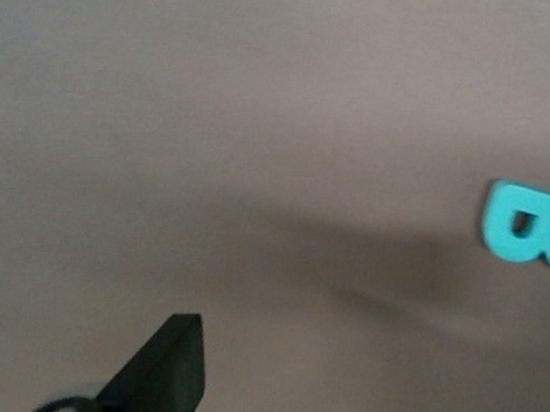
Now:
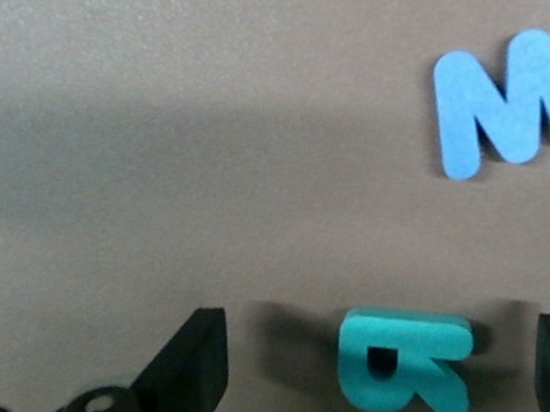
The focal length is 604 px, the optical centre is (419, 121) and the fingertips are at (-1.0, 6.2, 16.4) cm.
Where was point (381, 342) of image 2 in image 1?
[525, 208]
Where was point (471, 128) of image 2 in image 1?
out of view
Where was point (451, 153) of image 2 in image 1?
out of view
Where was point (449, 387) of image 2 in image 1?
out of view
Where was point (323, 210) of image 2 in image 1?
[500, 100]
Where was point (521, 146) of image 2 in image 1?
out of view
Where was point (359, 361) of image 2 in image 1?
[504, 219]
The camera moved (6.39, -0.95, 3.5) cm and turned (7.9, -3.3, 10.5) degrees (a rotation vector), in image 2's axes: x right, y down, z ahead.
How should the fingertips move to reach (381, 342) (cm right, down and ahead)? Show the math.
Match in image 1: (525, 208)
Lens distortion: small
Without the rotation = (525, 208) rotated by (-7.9, 3.3, -10.5) degrees = (587, 271)
Disparity in x = 587 - 381 = 206 px
Pixels from centre = 587 - 419 = 168 px
Depth = (focal length × move right - pixels from centre × move ahead) / disparity = (604 × 6.39 - 168 × 3.5) / 206 = (3859.56 - 588) / 206 = 3271.56 / 206 = 15.9 cm
Right of the camera = (x - centre x) × depth / focal length = (381 - 419) × 15.9 / 604 = -1.0 cm
Down from the camera = (y - centre y) × depth / focal length = (342 - 121) × 15.9 / 604 = 5.8 cm
Offset = (right, down, depth) - fingertips = (-1.0, 5.8, 15.9) - (-1.0, 6.2, 16.4) = (0.0, -0.4, -0.5) cm
Between the fingers? yes
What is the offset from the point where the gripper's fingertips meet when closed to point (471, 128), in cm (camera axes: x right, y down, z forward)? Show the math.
Match in image 1: out of view, so can't triangulate
Depth by eye ≈ 14.8 cm
Right of the camera = (x - centre x) × depth / focal length = (471 - 419) × 14.8 / 604 = 1.3 cm
Down from the camera = (y - centre y) × depth / focal length = (128 - 121) × 14.8 / 604 = 0.2 cm
Offset = (right, down, depth) - fingertips = (1.3, 0.2, 14.8) - (-1.0, 6.2, 16.4) = (2.3, -6.0, -1.6) cm
Between the fingers? no
